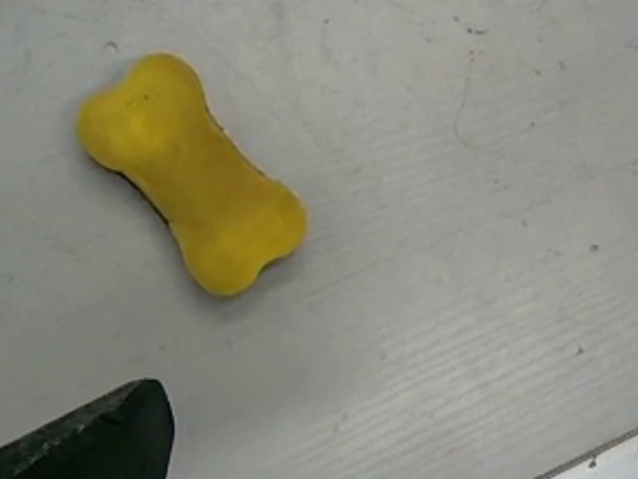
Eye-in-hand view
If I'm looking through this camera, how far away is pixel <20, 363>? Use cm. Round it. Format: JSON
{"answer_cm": 28}
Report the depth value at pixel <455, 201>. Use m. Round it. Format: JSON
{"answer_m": 0.30}
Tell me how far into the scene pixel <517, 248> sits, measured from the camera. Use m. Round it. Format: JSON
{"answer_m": 0.30}
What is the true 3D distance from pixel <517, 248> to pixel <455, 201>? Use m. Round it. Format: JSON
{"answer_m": 0.03}
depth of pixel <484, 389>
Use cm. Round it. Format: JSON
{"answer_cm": 30}
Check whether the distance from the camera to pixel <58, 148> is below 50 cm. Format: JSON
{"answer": true}
